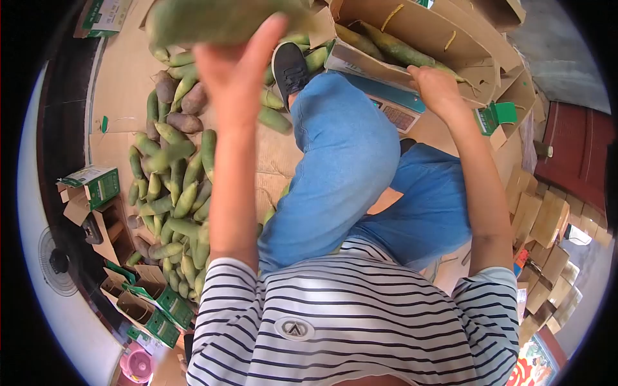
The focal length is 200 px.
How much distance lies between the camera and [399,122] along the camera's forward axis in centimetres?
60.4

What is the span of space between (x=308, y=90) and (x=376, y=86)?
232 millimetres

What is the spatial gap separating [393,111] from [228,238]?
0.577 meters

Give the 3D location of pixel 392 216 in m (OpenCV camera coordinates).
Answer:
(0.161, 0.062, 0.419)

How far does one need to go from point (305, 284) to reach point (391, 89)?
0.552 m

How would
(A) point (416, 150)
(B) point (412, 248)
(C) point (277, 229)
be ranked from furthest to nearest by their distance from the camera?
1. (A) point (416, 150)
2. (B) point (412, 248)
3. (C) point (277, 229)

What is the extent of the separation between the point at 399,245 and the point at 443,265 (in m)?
0.739

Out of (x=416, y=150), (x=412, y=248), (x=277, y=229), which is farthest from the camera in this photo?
(x=416, y=150)

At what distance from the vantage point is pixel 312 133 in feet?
0.803

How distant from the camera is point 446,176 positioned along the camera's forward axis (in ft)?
1.102

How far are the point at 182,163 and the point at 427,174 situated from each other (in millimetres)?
777

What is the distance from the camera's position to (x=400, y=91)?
515mm

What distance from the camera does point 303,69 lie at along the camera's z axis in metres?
0.481

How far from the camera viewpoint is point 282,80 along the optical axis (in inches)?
19.30

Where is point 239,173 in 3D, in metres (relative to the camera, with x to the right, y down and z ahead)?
(-0.089, -0.016, 0.205)

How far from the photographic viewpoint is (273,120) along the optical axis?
57.6 centimetres

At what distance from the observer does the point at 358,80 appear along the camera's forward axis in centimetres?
50.2

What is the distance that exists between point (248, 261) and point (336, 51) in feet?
1.298

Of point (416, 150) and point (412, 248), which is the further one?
point (416, 150)

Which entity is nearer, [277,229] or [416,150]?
[277,229]

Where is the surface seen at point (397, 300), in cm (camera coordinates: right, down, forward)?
(9.7, 14.1, 20.6)

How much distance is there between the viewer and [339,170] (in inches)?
8.17
